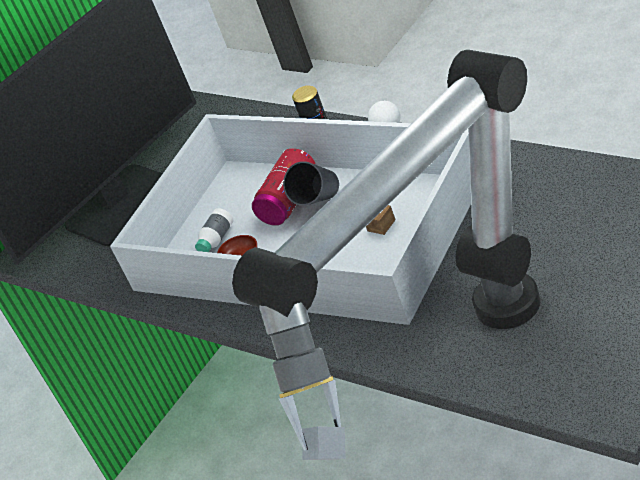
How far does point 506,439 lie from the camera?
10.122 ft

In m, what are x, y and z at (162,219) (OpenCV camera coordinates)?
(-0.313, -0.041, 2.744)

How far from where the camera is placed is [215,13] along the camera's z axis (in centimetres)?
459.2

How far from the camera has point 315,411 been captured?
3.319m

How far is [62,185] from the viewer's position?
278.2cm

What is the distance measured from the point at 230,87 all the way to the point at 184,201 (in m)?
1.750

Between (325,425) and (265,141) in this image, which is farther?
(325,425)

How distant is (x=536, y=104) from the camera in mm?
3960

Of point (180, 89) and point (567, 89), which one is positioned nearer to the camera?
point (180, 89)

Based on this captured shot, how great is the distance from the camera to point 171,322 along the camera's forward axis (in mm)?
2598

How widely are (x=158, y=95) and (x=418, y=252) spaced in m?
0.786

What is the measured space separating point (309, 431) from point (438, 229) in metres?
0.591

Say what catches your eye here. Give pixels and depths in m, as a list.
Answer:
- bottle [213,230]: 2.695 m
- cup [309,183]: 2.727 m

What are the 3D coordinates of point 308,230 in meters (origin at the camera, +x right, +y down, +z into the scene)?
(-0.017, -0.014, 2.036)

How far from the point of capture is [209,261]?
252.1 centimetres

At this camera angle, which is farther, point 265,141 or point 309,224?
point 265,141

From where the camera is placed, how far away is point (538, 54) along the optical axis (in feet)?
13.577

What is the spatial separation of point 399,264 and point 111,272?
0.690 meters
